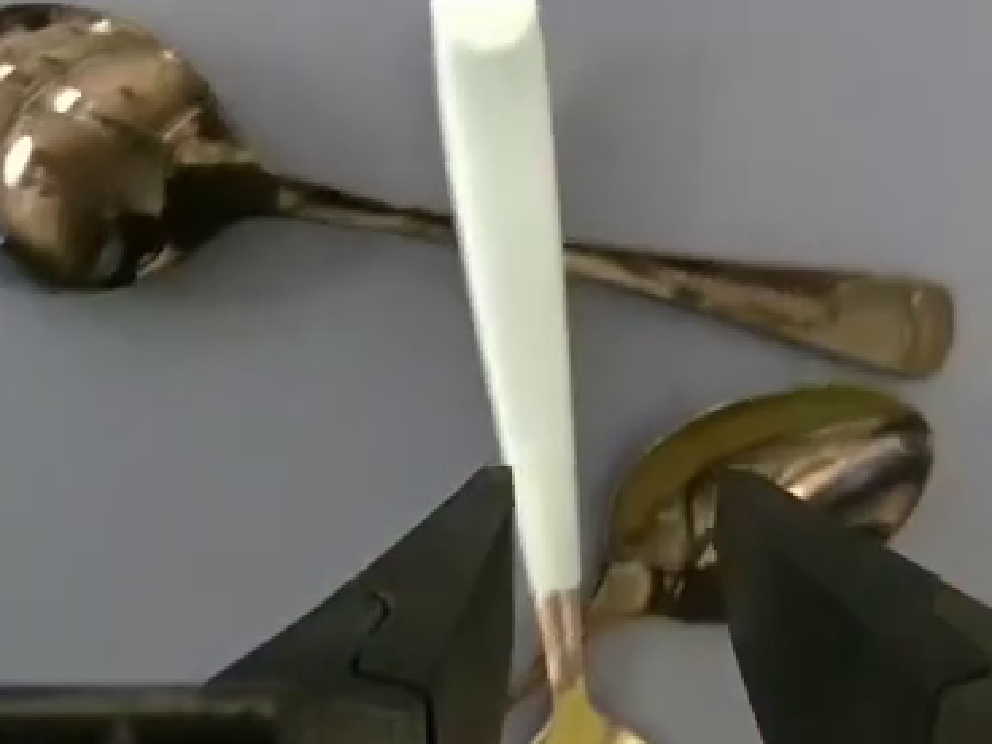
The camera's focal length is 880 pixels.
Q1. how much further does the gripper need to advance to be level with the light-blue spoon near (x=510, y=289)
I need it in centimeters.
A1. 2.0

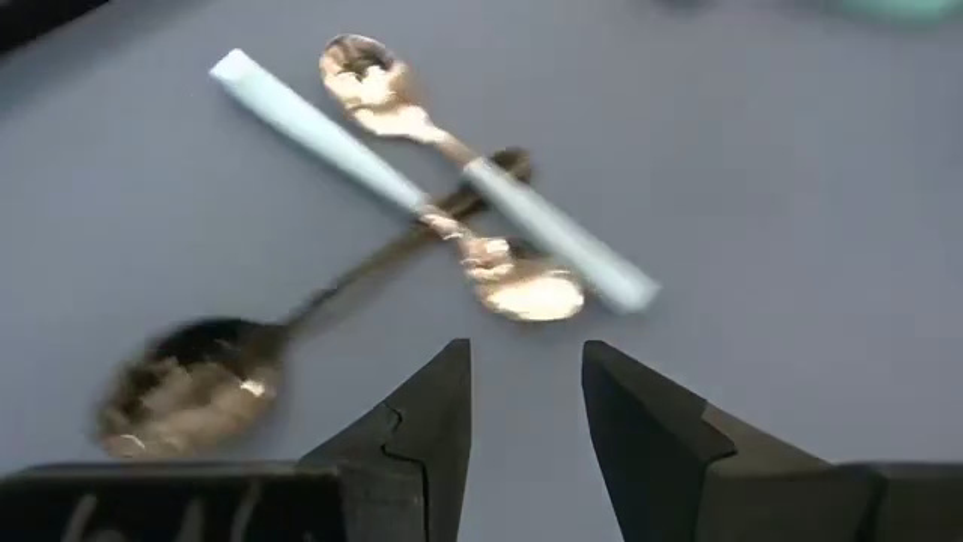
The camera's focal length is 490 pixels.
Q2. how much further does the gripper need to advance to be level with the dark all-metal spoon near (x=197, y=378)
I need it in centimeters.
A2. 3.4

